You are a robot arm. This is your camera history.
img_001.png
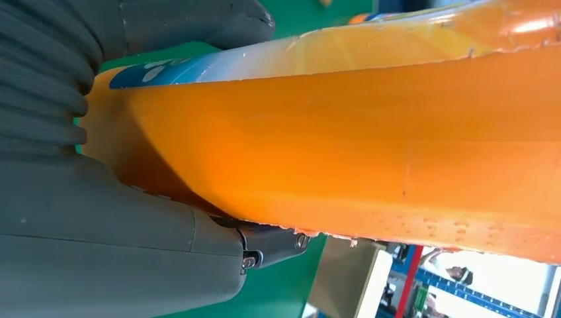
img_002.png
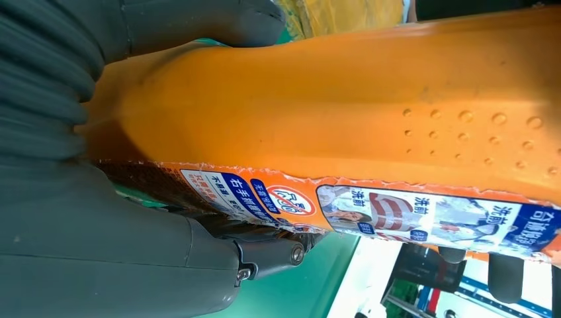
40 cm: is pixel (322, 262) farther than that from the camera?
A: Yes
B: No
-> A: Yes
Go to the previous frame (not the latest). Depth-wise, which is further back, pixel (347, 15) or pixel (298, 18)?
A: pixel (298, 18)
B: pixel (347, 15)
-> B: pixel (347, 15)
